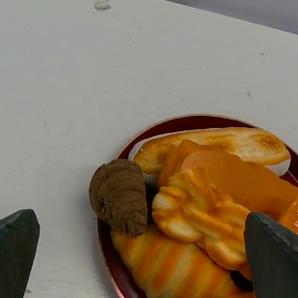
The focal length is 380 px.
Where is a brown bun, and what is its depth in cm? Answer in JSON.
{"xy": [119, 196], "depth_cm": 35.0}
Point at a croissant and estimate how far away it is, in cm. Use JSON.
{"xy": [171, 265], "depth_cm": 36.3}
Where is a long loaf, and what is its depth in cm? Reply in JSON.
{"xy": [237, 142], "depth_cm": 45.8}
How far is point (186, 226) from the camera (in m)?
0.37
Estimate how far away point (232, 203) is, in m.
0.37
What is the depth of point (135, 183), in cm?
35.7
